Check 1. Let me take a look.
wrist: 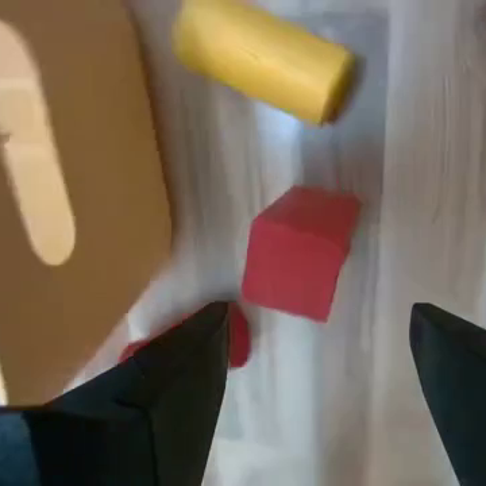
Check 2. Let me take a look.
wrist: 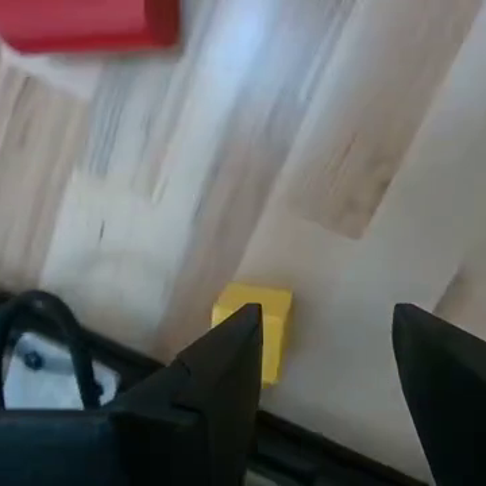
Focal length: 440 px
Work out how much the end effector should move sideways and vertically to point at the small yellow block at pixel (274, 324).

14 mm to the left and 36 mm down, then it's aligned.

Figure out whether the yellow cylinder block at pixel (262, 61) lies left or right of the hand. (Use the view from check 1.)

I'd say left.

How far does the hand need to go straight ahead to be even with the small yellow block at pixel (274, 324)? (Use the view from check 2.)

61 mm along the approach axis.

